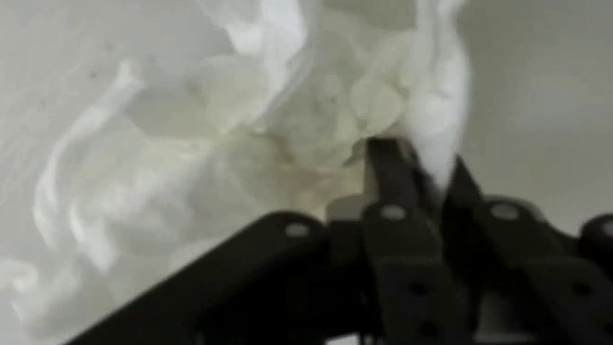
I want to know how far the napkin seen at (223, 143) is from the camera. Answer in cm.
approx. 15.8 cm
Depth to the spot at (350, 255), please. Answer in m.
approx. 0.125 m
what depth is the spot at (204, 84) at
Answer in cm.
approx. 16.2 cm
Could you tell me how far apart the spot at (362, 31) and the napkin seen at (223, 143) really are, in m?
approx. 0.045 m
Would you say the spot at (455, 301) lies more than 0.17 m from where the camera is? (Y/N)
N
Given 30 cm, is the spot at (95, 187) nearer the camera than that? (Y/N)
Y
